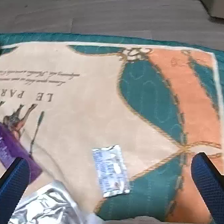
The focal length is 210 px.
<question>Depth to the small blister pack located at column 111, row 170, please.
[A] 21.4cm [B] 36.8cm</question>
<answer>A</answer>
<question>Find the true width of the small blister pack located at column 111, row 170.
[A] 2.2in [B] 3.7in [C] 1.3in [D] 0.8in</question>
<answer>C</answer>
